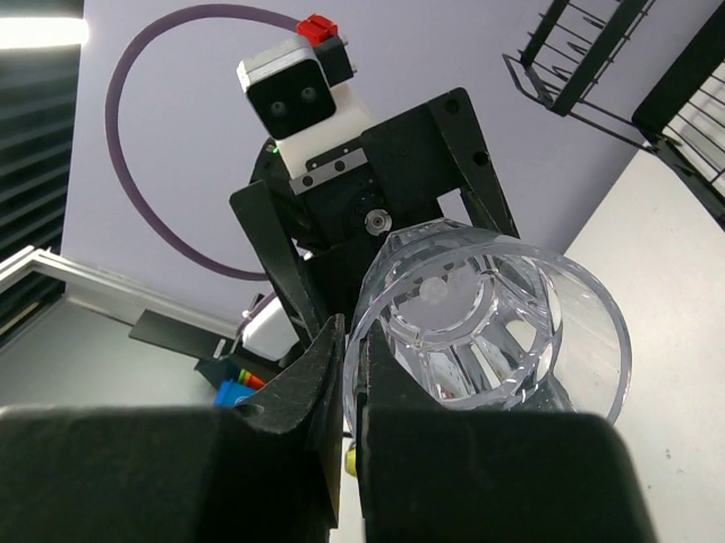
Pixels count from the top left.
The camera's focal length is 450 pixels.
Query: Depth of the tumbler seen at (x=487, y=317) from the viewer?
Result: 20.4cm
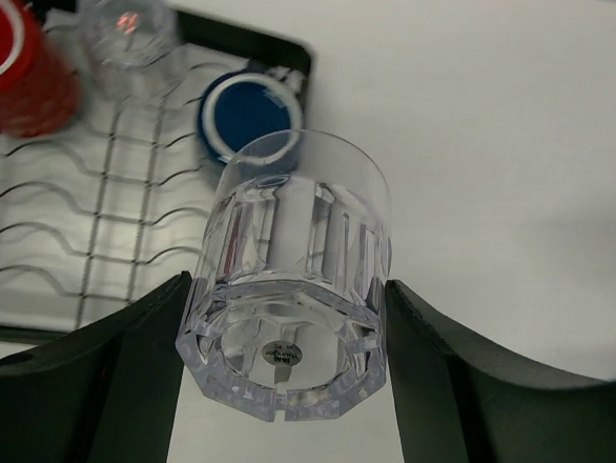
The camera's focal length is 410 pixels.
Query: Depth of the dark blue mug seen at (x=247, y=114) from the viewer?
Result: 30.6cm
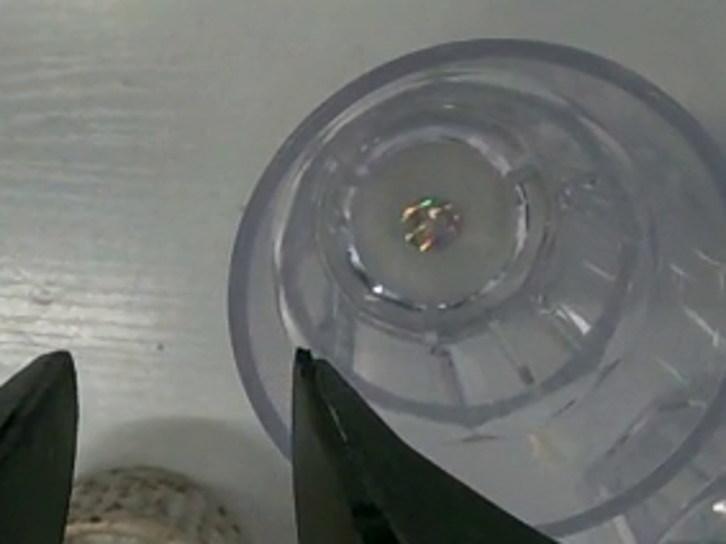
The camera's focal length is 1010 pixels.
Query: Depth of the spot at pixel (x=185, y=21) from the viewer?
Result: 23.9cm
